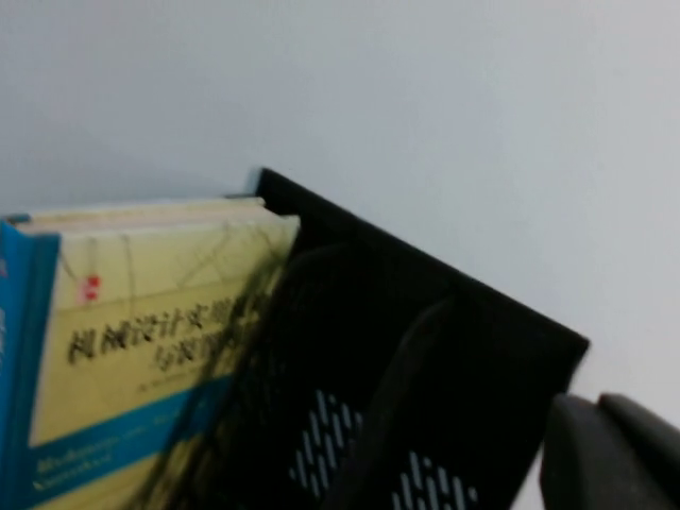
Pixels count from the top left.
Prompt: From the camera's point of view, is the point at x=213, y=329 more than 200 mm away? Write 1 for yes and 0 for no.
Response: 1

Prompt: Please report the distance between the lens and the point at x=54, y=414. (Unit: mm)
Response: 319 mm

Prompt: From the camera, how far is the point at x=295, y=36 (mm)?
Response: 398 mm

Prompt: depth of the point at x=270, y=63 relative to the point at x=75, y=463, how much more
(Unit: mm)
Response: 57 mm

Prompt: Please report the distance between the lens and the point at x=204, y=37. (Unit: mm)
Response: 401 mm

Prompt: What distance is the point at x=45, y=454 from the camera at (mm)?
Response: 324 mm

